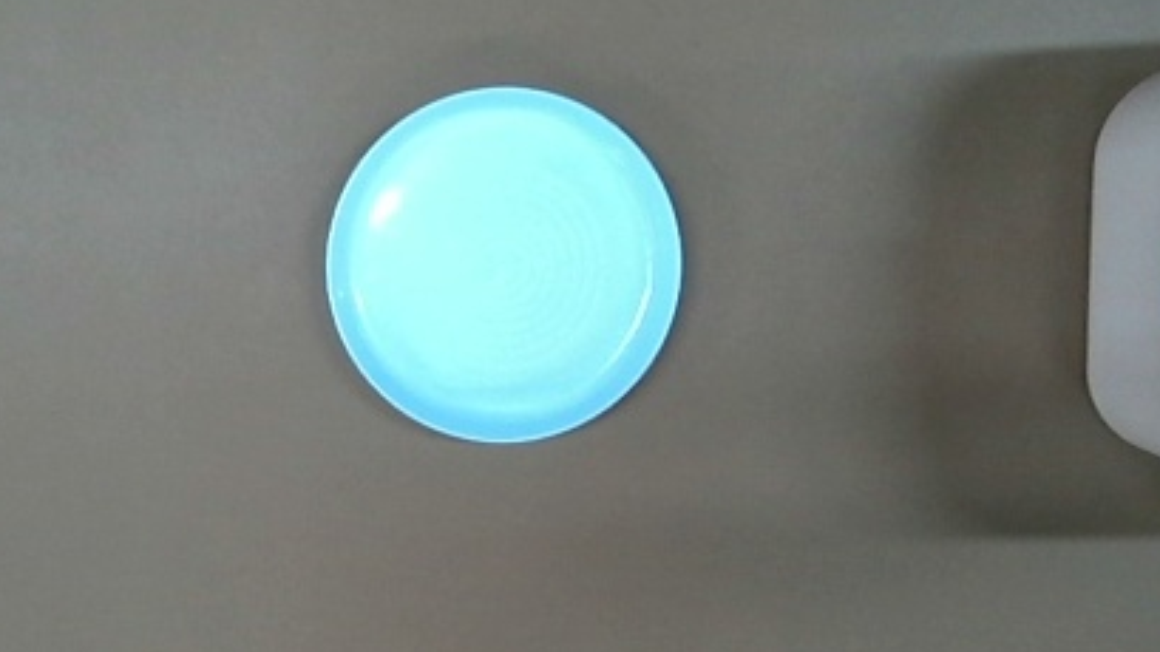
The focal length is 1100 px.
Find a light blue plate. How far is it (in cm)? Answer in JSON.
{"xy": [500, 265], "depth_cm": 58.9}
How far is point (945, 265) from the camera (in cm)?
58.1
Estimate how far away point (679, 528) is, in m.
0.61
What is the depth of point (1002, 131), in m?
0.57
